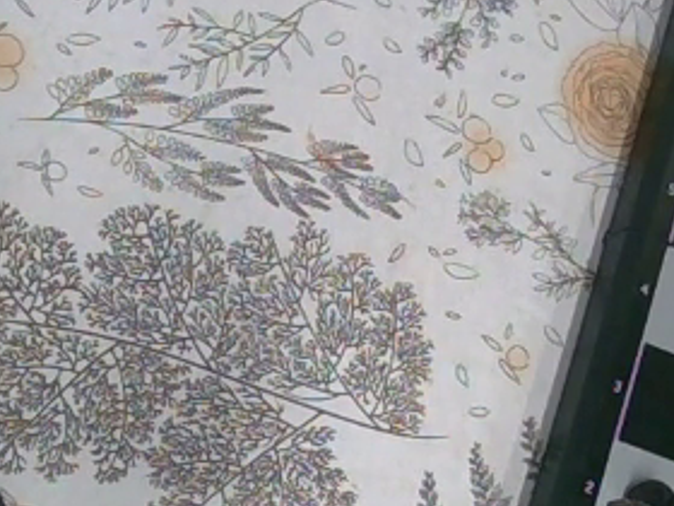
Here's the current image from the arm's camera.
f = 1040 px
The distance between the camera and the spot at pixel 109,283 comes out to twenty-nine centimetres.
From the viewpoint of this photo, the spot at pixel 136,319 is twenty-nine centimetres away.
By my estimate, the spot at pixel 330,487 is thirty centimetres from the camera.
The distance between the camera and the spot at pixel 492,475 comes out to thirty-one centimetres.
